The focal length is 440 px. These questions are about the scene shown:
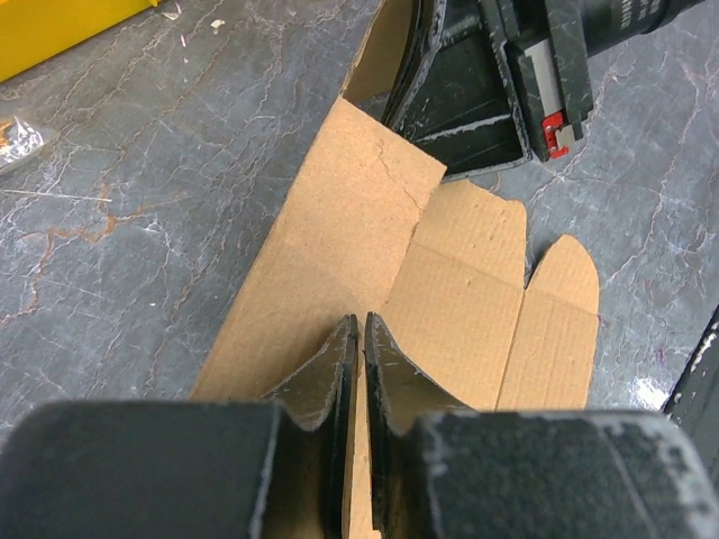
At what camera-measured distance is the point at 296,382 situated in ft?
0.298

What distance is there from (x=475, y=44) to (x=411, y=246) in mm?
106

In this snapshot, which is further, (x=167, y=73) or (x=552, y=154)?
(x=167, y=73)

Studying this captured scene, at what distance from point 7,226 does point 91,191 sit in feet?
0.128

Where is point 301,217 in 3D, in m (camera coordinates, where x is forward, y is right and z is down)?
(0.147, -0.022, -0.018)

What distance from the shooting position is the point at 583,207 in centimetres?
28.5

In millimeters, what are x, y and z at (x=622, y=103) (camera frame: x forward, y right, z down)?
(316, 186, -121)

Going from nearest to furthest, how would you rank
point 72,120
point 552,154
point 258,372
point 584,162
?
point 258,372
point 552,154
point 72,120
point 584,162

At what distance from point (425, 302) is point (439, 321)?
0.013 meters

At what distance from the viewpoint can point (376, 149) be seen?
0.161m

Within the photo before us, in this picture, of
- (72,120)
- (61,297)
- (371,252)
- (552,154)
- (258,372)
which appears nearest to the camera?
(258,372)

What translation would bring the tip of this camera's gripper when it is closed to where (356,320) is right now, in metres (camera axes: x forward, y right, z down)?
(0.001, -0.001, -0.002)

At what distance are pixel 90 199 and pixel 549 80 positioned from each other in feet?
0.702

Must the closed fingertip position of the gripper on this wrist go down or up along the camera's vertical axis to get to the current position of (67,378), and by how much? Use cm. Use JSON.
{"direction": "down", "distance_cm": 2.9}

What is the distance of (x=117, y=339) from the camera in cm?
20.3

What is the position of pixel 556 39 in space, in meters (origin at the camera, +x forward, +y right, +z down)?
(0.149, 0.065, -0.079)

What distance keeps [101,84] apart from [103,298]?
11.5 cm

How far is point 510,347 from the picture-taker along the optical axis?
245 millimetres

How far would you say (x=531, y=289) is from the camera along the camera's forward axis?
0.257 meters

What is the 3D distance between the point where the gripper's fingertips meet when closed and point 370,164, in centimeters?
5.9

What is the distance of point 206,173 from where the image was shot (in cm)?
23.2

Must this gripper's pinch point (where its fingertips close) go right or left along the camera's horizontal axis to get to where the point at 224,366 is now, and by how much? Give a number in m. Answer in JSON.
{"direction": "left", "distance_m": 0.040}

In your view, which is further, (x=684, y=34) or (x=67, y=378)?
(x=684, y=34)

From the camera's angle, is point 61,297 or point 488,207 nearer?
point 61,297

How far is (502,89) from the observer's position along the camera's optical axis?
0.179 m

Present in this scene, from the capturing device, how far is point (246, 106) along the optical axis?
247 mm

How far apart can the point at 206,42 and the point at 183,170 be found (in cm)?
8.1
